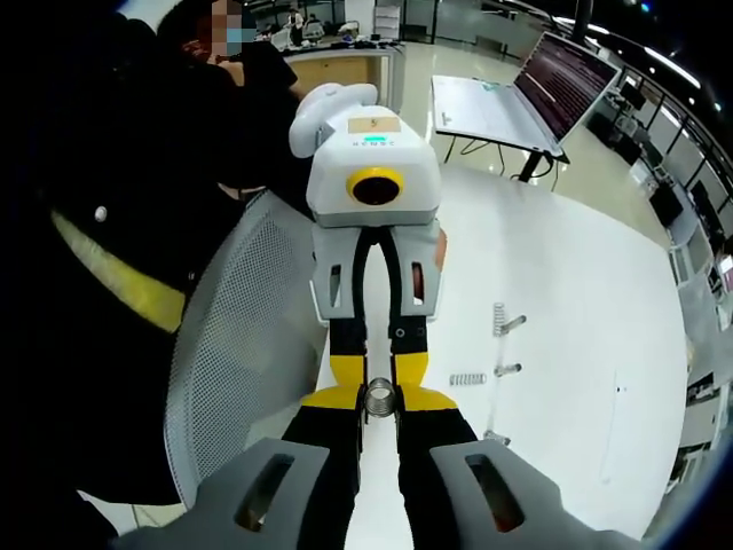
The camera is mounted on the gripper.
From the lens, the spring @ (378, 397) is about 116 mm away.
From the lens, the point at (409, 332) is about 142 mm away.
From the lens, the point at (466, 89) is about 437 mm away.
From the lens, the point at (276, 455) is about 51 mm away.
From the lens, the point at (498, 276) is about 380 mm away.
